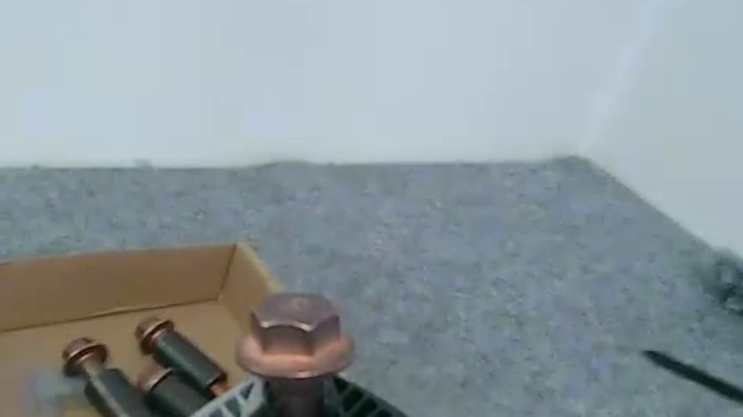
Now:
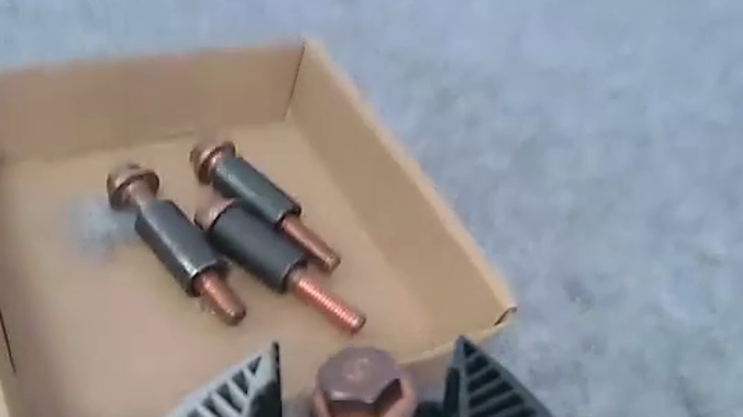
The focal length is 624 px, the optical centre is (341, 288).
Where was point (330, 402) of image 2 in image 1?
moved
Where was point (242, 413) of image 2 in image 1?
on the gripper
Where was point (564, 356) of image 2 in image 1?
out of view
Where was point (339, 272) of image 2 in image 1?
out of view
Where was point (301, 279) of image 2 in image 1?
out of view
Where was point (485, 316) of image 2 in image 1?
out of view
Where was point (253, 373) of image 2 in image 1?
on the gripper
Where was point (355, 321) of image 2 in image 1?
out of view
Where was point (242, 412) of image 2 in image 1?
on the gripper
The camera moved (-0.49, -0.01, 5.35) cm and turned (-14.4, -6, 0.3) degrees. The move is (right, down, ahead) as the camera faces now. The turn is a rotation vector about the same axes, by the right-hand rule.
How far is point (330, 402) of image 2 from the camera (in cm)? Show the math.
In image 1: it moved, so can't triangulate
Depth by eye ≈ 12.4 cm
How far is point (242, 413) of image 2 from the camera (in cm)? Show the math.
In image 1: it moves with the camera, so can't triangulate
Depth by eye ≈ 11.0 cm
